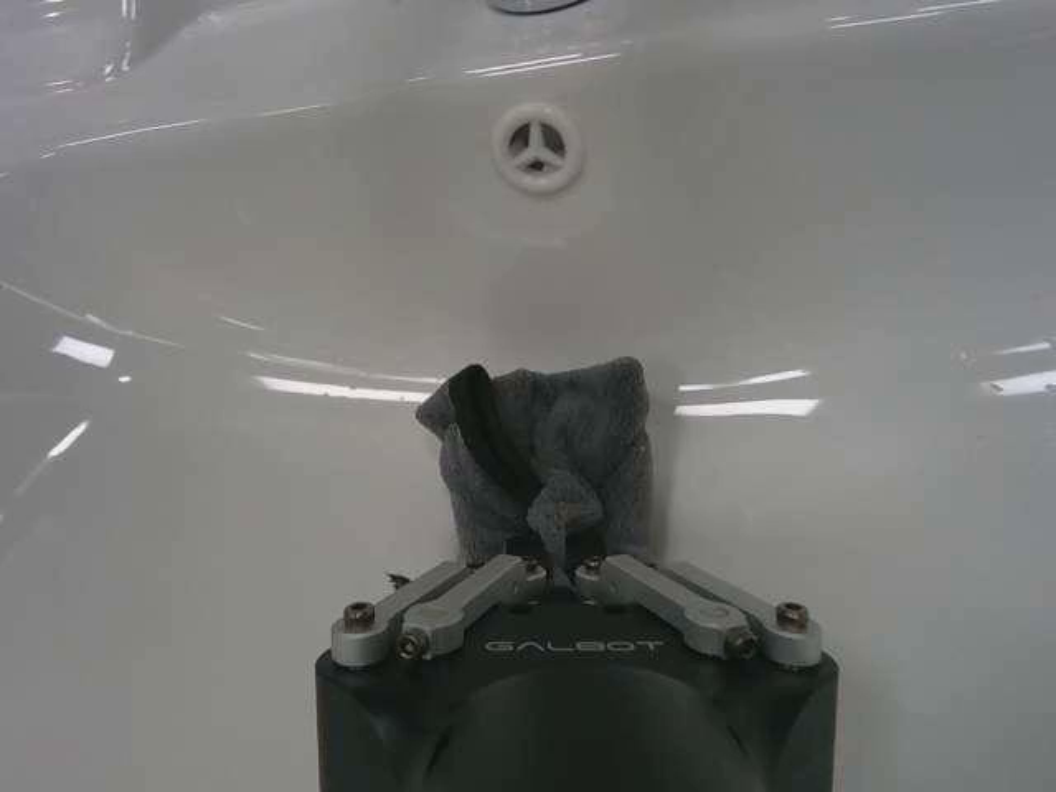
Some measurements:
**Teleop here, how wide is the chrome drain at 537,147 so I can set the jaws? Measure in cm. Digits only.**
2.8

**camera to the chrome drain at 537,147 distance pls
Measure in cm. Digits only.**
19.8

